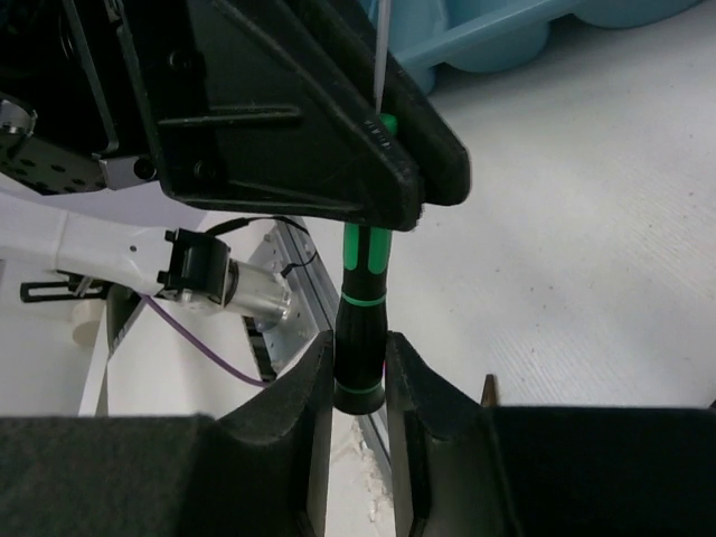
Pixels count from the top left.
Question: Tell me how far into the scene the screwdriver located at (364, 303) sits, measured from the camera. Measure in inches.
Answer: About 4.9in

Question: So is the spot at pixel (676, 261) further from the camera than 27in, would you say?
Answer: No

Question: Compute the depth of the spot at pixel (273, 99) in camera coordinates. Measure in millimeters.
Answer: About 105mm

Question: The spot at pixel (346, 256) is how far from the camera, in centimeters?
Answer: About 12.2cm

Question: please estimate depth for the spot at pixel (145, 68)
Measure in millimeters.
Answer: About 116mm

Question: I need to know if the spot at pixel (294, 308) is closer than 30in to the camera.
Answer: Yes

